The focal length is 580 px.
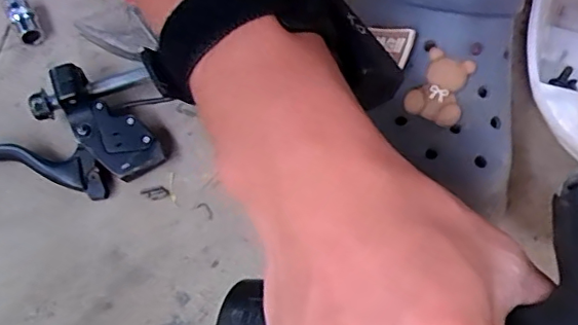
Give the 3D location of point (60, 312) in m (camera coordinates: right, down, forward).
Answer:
(-0.145, 0.095, 0.362)

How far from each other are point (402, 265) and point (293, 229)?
0.132 feet

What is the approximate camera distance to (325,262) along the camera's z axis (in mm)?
187

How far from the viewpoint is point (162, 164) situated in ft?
1.293

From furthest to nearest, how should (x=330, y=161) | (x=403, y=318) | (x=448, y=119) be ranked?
(x=448, y=119), (x=330, y=161), (x=403, y=318)

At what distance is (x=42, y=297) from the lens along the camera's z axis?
14.37 inches

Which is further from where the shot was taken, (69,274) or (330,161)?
(69,274)

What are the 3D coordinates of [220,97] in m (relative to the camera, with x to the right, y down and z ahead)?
(-0.025, -0.023, 0.207)

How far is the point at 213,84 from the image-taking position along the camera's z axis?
207 millimetres

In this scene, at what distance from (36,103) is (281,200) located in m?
0.253

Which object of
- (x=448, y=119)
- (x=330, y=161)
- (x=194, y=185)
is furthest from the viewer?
(x=194, y=185)

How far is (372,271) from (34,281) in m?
0.274

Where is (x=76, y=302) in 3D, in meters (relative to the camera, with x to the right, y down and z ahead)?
(-0.135, 0.089, 0.364)

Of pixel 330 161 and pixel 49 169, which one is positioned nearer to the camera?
pixel 330 161

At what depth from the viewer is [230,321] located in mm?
241

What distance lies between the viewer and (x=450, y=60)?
0.354 m

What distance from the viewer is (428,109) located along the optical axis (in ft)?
1.155

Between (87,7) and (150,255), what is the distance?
0.208 metres

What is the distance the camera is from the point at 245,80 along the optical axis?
200 mm

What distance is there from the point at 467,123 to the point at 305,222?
0.648ft

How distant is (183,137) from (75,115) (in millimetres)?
74

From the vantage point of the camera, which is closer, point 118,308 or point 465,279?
point 465,279

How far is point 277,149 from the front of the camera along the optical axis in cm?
19.7
